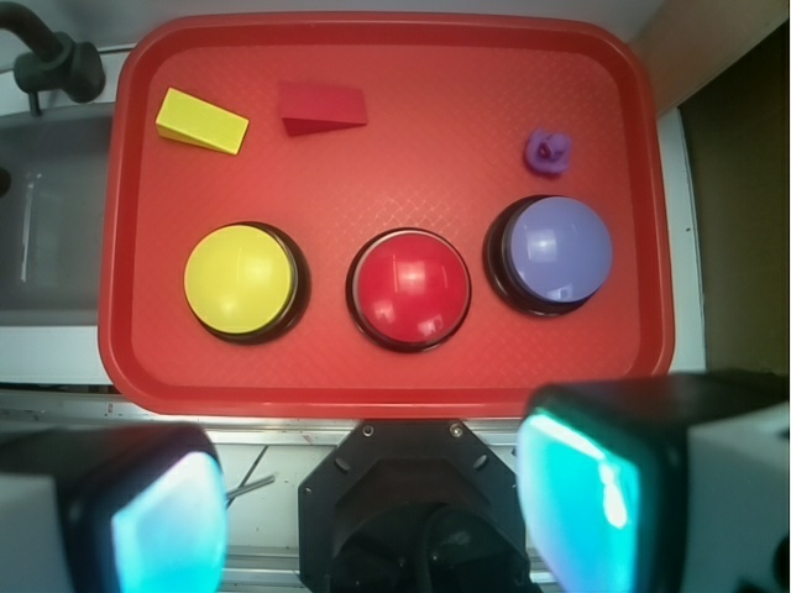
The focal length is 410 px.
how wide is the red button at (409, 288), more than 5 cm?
Yep
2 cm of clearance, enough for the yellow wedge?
Nope
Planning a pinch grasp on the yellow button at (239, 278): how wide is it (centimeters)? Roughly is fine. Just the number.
7
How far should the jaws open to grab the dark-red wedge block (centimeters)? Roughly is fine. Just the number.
3
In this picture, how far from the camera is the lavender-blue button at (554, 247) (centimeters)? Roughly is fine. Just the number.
26
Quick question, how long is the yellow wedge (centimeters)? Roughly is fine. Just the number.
6
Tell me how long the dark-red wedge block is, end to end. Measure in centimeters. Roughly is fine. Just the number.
6
